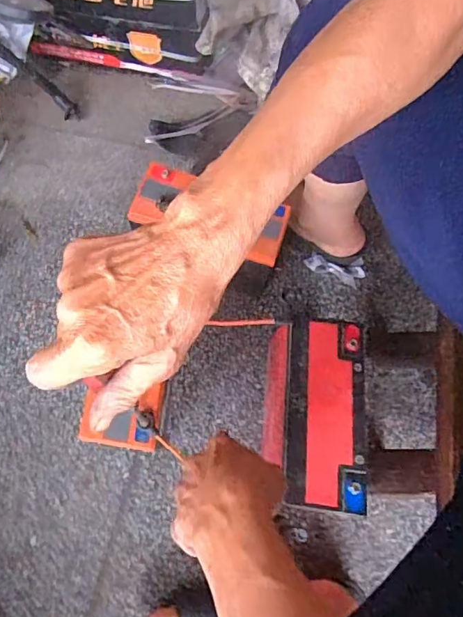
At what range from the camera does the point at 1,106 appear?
2.514ft

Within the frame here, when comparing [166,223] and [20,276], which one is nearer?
[166,223]

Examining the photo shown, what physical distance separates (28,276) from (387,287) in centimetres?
54.1

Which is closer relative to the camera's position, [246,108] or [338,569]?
[338,569]

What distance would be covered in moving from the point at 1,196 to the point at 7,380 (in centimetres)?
29.2

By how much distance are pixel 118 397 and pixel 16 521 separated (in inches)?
17.98

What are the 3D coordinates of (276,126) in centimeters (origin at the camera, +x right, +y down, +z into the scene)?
(2.4, -9.8, 24.5)

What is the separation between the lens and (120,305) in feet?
0.795

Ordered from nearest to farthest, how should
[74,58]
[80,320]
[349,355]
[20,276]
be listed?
[80,320]
[349,355]
[20,276]
[74,58]

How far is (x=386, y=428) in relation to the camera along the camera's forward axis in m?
0.686

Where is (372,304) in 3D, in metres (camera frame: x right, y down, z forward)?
(0.199, -0.014, 0.724)

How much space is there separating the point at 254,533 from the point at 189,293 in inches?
5.08

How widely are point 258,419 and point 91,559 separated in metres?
0.263

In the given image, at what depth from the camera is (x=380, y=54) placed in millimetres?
234

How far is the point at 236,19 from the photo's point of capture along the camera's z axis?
607 mm

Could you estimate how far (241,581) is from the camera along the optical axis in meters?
0.257

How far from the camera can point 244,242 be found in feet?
0.827

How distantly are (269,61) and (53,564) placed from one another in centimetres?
73.7

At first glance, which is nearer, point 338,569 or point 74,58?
point 338,569

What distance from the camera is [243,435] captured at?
26.35 inches

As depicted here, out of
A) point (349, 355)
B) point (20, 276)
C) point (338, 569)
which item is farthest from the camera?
point (20, 276)

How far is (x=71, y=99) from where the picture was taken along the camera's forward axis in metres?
0.759

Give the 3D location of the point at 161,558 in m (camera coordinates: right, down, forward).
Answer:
(-0.088, 0.291, 0.623)
